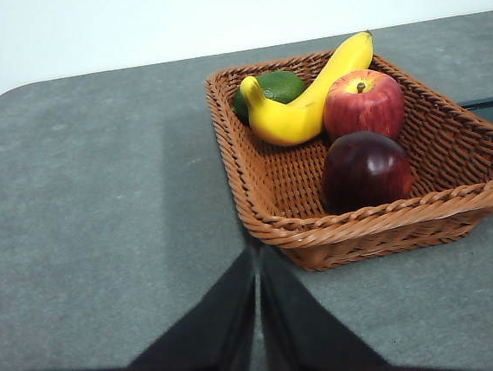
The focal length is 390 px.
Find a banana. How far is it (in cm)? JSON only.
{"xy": [307, 98], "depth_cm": 38.4}
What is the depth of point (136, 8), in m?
0.65
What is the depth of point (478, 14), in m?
0.77
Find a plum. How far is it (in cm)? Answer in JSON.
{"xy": [367, 172], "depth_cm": 26.1}
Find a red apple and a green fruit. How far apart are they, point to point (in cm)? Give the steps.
Red apple: pixel (363, 102), depth ≈ 32.4 cm
Green fruit: pixel (278, 87), depth ≈ 40.6 cm
Gap in the image plane ≈ 7.1 cm
Depth gap = 40.6 - 32.4 = 8.2 cm
Straight-line distance = sqrt(gap in the image plane^2 + depth gap^2) = sqrt(7.1^2 + 8.2^2) = 10.8 cm
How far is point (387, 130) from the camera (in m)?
0.33
